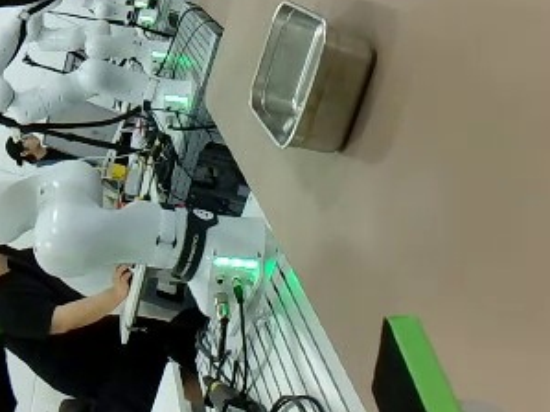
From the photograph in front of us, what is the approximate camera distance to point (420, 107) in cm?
51.4

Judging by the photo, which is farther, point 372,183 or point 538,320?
point 372,183

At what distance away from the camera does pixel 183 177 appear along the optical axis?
232.5 cm

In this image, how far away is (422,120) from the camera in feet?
1.659

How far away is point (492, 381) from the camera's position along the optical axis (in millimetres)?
368

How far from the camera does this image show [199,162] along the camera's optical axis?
2.284 m

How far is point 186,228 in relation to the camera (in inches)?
44.43

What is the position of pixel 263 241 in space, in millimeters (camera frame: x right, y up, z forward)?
(-18, -62, 1153)

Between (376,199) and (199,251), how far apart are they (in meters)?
0.617

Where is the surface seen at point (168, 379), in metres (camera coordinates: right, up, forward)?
(-0.233, -0.392, 1.461)

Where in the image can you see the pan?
[311,76]

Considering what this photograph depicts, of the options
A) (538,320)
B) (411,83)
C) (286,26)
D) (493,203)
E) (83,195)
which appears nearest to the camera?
(538,320)

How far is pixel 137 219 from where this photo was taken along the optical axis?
1096 mm

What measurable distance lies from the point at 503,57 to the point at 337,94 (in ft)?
0.636

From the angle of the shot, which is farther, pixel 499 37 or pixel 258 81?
pixel 258 81

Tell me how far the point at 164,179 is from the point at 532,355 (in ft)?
6.968

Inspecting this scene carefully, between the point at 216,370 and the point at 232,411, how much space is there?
0.708 ft

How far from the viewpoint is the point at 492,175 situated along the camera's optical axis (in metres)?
0.413
